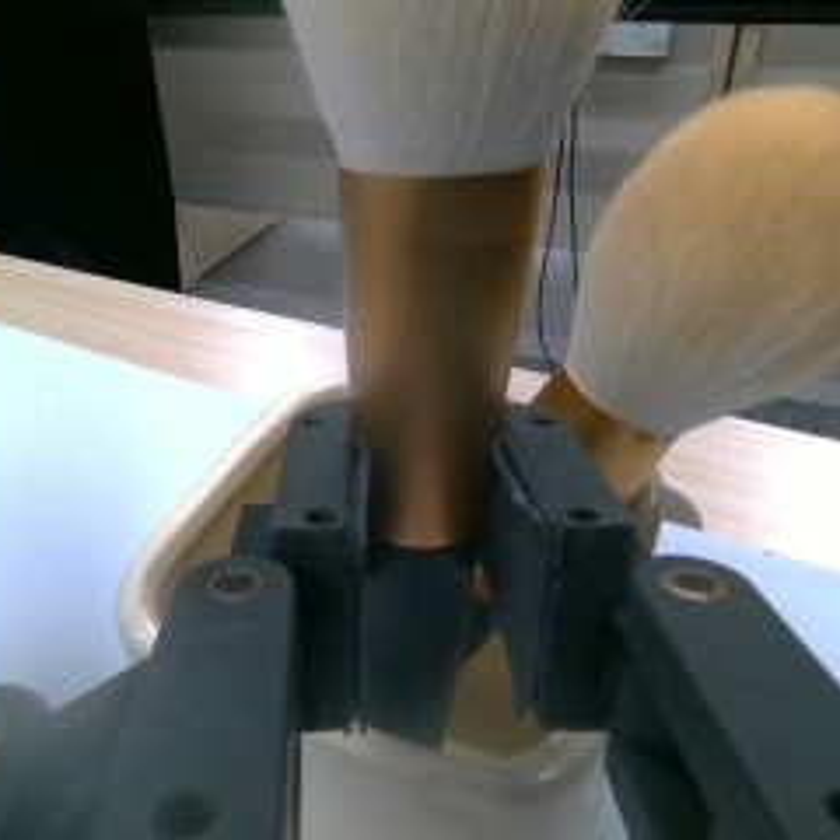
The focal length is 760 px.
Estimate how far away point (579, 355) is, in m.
0.120
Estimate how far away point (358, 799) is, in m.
0.094
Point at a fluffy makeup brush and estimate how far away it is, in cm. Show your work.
Pixel: (747, 250)
Edge pixels: (632, 179), (814, 377)
Apparent span = √((814 − 632)² + (377 − 179)²) = 269 px
Actual span ≈ 3.9 cm
Distance = focal length × actual span ÷ apparent span = 760 × 3.9 ÷ 269 = 11.0 cm
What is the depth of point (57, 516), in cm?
30.5
